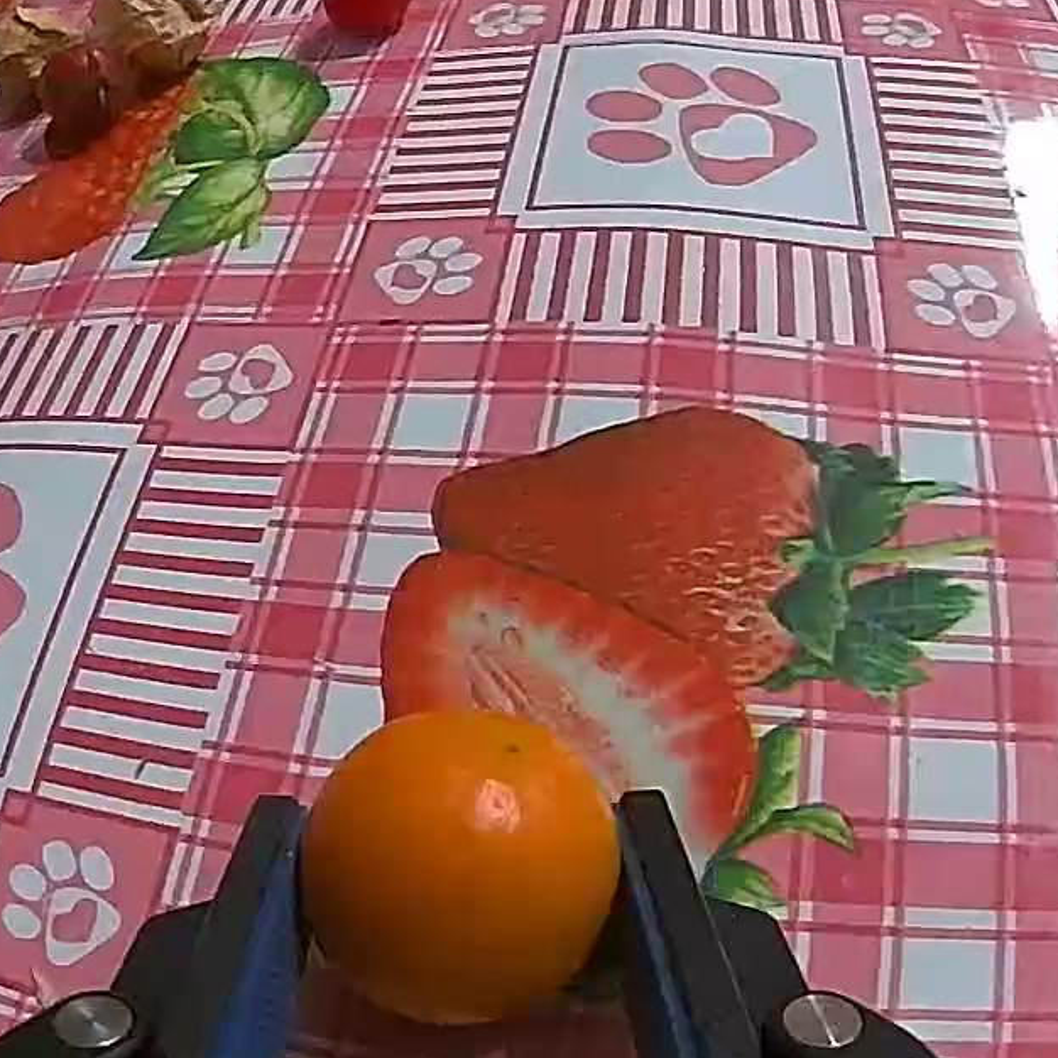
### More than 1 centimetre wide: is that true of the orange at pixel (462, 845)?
Yes

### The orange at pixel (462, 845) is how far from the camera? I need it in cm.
That's 9.9 centimetres.

